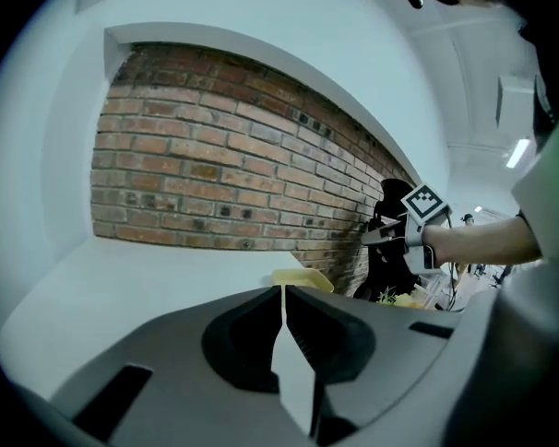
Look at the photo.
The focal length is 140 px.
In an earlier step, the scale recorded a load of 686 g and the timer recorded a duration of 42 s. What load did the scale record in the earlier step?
The scale recorded a load of 686 g.

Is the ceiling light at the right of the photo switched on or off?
Switched on

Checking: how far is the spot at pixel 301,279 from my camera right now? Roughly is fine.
43 cm.

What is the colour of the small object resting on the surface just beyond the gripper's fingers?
Pale yellow

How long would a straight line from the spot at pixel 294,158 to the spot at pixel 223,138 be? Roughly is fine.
27 cm.

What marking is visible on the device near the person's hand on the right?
It bears a black-and-white square marker resembling a fiducial code.

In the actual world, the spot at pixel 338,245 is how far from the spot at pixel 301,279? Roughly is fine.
46 cm.

